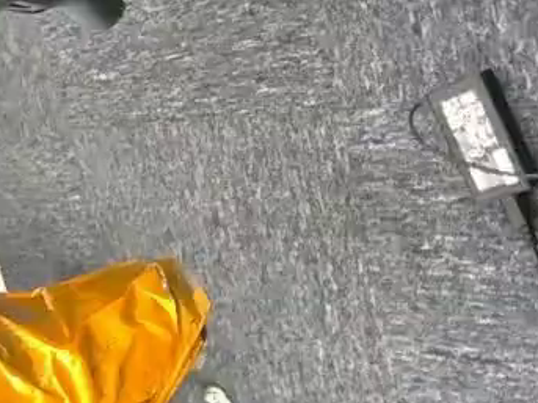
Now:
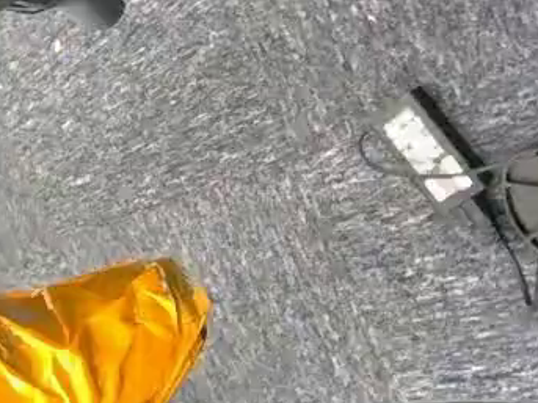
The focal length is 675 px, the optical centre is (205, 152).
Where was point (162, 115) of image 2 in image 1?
[205, 31]
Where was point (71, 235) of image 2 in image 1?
[84, 127]
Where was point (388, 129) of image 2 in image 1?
[445, 106]
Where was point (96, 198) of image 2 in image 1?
[117, 97]
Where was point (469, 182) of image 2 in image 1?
[516, 181]
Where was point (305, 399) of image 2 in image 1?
[288, 335]
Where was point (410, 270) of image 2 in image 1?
[427, 244]
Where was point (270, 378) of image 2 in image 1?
[259, 308]
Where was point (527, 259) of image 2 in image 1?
out of view
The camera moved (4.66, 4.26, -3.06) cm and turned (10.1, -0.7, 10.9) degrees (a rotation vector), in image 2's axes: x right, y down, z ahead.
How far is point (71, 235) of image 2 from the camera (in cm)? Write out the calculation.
In image 1: (84, 127)
Lens distortion: small
With the camera's turn undone = (84, 127) rotated by (-10.1, 0.7, -10.9) degrees = (100, 269)
Shift in y = 269 - 235 = 34 px
Pixels from centre = 269 - 152 = 117 px
Depth = (focal length × move down - pixels from centre × move ahead) / shift = (675 × 4.26 - 117 × (-3.06)) / 34 = (2875.5 - (-358.02)) / 34 = 3233.52 / 34 = 95.1 cm
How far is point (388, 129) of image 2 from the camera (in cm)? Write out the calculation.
In image 1: (445, 106)
Lens distortion: small
With the camera's turn undone = (445, 106) rotated by (-10.1, 0.7, -10.9) degrees = (452, 179)
Shift in x = 452 - 388 = 64 px
Pixels from centre = 452 - 205 = 247 px
Depth = (focal length × move right - pixels from centre × move ahead) / shift = (675 × 4.66 - 247 × (-3.06)) / 64 = (3145.5 - (-755.82)) / 64 = 3901.32 / 64 = 61.0 cm
